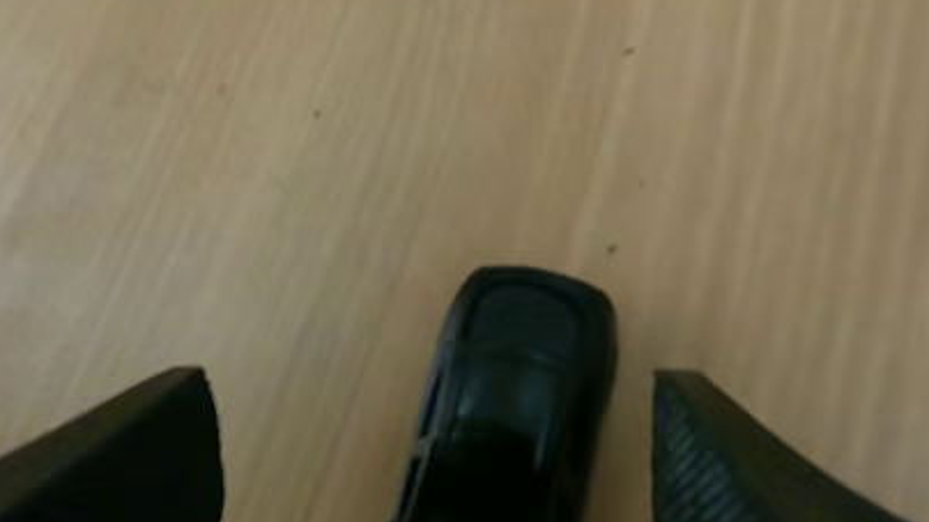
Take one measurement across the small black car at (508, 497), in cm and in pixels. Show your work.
Actual size ~ 2.6 cm
Endpoints: (405, 475), (581, 513)
Size in pixels = sqrt((581 - 405)**2 + (513 - 475)**2) = 180 px
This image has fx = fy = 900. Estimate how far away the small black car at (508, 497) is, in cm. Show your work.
Depth = focal length * actual size / size in pixels = 900 * 2.6 / 180 = 13.0 cm
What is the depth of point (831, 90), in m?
0.16
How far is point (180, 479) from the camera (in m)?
0.11
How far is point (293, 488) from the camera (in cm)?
14.9
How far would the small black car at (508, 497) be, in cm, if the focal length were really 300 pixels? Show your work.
Depth = focal length * actual size / size in pixels = 300 * 2.6 / 180 = 4.3 cm
